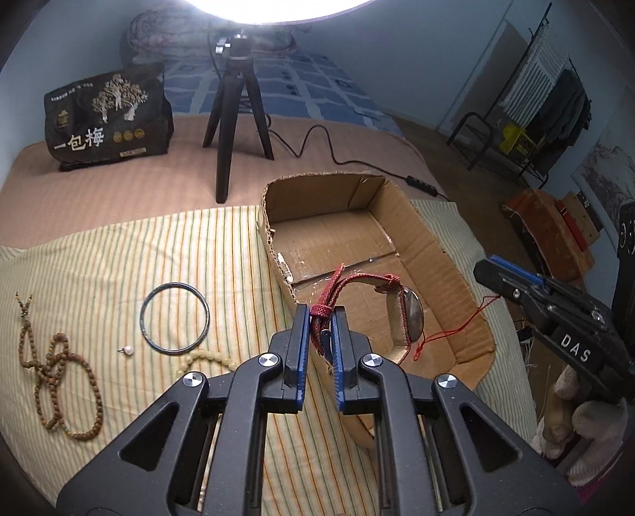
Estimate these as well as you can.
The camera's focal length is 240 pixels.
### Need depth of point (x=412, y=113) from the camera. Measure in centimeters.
159.8 centimeters

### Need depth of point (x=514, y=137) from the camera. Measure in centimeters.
131.4 centimeters

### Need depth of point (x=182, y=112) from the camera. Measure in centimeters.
39.1 centimeters

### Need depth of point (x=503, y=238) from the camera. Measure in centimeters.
110.3 centimeters

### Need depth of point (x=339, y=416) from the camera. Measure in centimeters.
17.9 centimeters

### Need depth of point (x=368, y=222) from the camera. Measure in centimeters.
31.4 centimeters

